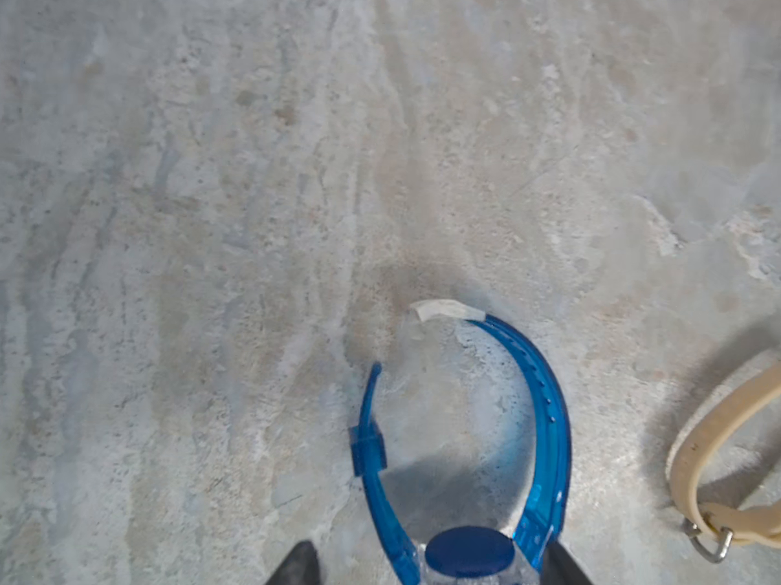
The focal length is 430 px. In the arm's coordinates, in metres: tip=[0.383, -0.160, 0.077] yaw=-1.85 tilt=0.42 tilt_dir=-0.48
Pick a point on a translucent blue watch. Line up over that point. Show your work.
Translucent blue watch: pixel (466, 563)
Spot straight below the gripper: (416, 453)
Gap right in the picture ≈ 0.014 m
Gap up in the picture ≈ -0.023 m
Picture right, in the arm's axes = (cos(yaw), sin(yaw)) = (cos(-1.85), sin(-1.85)) = (-0.276, -0.961)
Picture up, in the arm's axes = (-sin(yaw), cos(yaw)) = (0.961, -0.276)
Move = gap right × picture right + gap up × picture up = 0.014 × (-0.276, -0.961) + (-0.023) × (0.961, -0.276) = (-0.026, -0.007) m
Target = tip + move = (0.383, -0.160) + (-0.026, -0.007) = (0.357, -0.167) m
Length of the move = √((-0.026)² + (-0.007)²) = 0.027 m
Already lined up (within 0.02 m)? 0.027 ≥ 0.02, so no
